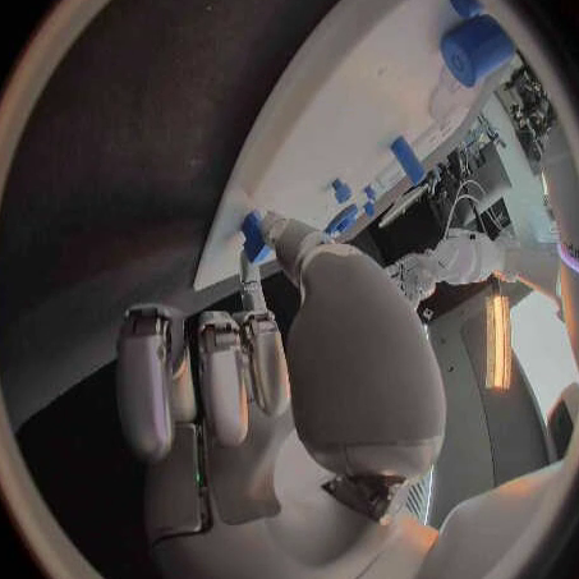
<question>Under 5cm from the camera, the spot at 295,191?
A. No B. Yes</question>
<answer>A</answer>
<question>How far does the spot at 160,228 sit from the spot at 260,119?
A. 3.7cm B. 1.9cm C. 7.4cm D. 14.5cm</question>
<answer>C</answer>
<question>ok so the spot at 260,119 and the spot at 136,297, which one is further away from the camera in this shot
A. the spot at 260,119 B. the spot at 136,297</question>
<answer>B</answer>
<question>Quick sanity check: the spot at 160,228 more than 6cm out from the camera?
A. Yes B. No</question>
<answer>A</answer>
<question>Now find how far the spot at 364,207 is from the spot at 220,137.
A. 33.9cm B. 57.6cm</question>
<answer>A</answer>
<question>Let me know the depth of the spot at 364,207.
A. 107.6cm B. 33.2cm C. 18.4cm D. 59.7cm</question>
<answer>B</answer>
<question>What's the camera's distance to the spot at 191,143?
A. 2.9cm B. 5.8cm</question>
<answer>B</answer>
<question>From this vantage point, how far off is the spot at 220,137?
A. 1.9cm B. 1.0cm C. 3.6cm D. 6.6cm</question>
<answer>D</answer>
